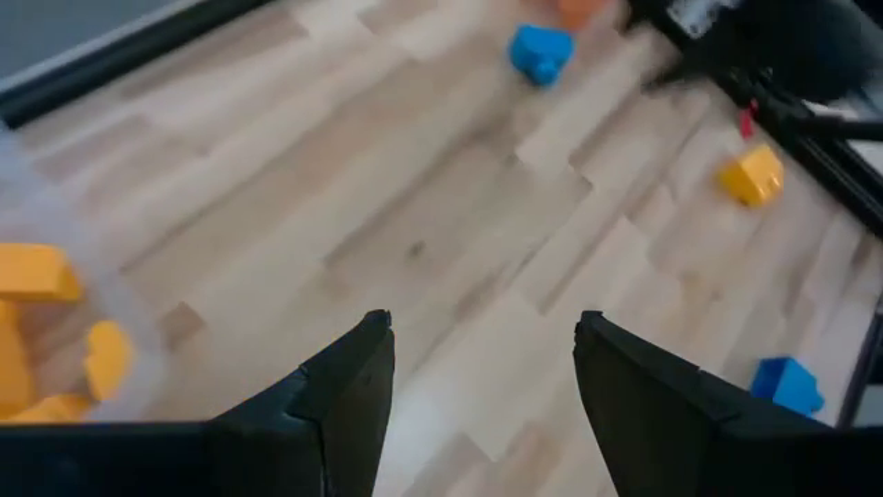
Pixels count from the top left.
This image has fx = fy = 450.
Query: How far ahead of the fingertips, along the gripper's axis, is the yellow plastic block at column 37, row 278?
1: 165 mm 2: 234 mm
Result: 1
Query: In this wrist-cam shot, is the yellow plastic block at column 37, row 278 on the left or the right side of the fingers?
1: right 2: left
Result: 2
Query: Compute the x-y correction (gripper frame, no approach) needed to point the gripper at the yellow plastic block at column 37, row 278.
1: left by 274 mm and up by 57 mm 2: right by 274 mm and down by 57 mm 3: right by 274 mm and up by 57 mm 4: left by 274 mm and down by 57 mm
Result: 4
